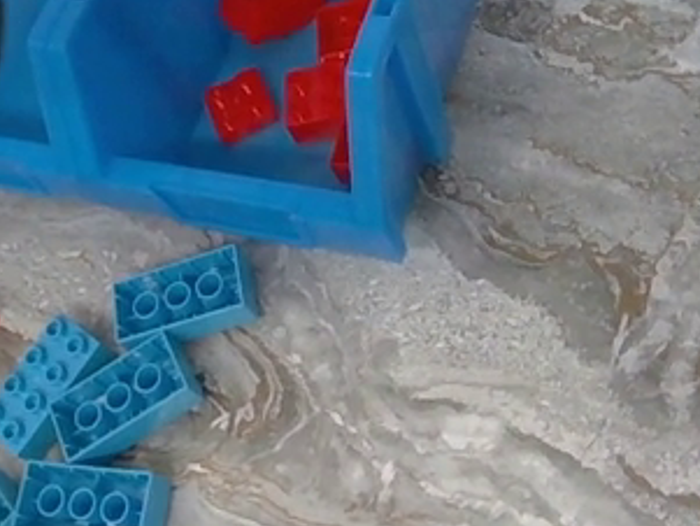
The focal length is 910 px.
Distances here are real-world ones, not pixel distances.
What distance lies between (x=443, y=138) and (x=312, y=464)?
155mm

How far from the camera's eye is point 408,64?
352mm

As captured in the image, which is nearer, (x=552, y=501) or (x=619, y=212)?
(x=552, y=501)

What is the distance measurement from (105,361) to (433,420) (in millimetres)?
156

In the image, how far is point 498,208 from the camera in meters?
0.41

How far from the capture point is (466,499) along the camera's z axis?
36.5 centimetres

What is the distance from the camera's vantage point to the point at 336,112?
0.43m

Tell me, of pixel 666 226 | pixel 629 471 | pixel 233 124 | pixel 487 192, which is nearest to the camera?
pixel 629 471

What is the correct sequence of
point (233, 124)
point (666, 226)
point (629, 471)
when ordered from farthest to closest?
1. point (233, 124)
2. point (666, 226)
3. point (629, 471)

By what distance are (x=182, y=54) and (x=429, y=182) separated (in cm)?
14.1

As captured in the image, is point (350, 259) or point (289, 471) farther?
point (350, 259)

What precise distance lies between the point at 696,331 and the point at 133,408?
0.23m

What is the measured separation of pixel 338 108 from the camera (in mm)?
429

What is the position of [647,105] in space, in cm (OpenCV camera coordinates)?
(13.0, -7.0, 41.2)

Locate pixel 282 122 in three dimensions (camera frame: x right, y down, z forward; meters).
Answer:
(-0.035, -0.072, 0.459)

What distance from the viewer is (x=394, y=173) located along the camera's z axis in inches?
14.51

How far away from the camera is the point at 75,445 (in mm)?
399

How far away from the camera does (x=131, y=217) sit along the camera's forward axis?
467mm

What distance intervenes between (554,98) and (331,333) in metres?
0.15

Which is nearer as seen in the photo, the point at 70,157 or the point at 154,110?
the point at 70,157

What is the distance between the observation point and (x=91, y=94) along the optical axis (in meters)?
0.39

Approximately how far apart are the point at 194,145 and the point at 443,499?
0.710 ft

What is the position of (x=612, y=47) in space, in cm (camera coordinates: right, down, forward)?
(12.0, -10.0, 42.9)
